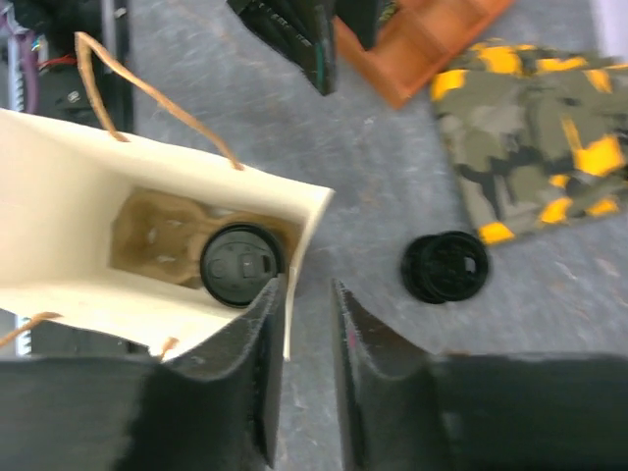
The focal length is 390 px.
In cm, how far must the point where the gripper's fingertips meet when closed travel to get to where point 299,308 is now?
36.4

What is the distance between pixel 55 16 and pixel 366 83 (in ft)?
1.26

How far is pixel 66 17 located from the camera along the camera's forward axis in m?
0.44

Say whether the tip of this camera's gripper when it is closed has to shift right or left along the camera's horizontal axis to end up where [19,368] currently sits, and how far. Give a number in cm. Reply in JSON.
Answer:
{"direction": "left", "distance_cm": 2.5}

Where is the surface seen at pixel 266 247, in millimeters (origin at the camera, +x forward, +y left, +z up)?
(375, 45, -11)

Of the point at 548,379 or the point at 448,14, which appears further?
the point at 448,14

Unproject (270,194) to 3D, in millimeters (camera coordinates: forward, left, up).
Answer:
(302, 33, 33)

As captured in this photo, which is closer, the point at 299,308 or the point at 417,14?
the point at 299,308

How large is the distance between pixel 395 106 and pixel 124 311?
433 millimetres

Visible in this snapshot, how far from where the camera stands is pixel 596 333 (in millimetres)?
546

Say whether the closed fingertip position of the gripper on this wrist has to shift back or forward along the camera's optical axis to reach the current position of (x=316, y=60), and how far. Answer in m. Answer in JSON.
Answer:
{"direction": "forward", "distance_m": 0.100}

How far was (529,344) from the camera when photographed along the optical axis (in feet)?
1.75

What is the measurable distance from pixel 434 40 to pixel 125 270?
0.49 metres

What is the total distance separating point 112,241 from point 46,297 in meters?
0.19

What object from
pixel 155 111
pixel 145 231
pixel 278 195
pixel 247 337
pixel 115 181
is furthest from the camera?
pixel 155 111

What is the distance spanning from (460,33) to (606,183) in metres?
0.30

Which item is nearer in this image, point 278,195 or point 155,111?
point 278,195

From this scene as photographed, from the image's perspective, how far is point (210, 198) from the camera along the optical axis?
0.42 meters

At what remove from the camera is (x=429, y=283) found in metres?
0.48

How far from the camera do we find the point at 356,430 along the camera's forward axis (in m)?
0.08

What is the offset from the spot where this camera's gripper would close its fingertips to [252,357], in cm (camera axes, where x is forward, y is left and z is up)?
(-6.9, 1.1, -0.5)

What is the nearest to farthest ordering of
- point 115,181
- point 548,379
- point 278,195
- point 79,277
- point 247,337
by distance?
point 548,379 → point 247,337 → point 278,195 → point 79,277 → point 115,181

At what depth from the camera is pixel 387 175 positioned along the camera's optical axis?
1.757 feet

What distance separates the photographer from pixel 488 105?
0.52 m

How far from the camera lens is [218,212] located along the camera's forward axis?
0.46m

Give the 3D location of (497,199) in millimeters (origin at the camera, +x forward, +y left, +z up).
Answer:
(512, -248, 49)

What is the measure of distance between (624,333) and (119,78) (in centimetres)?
79.3
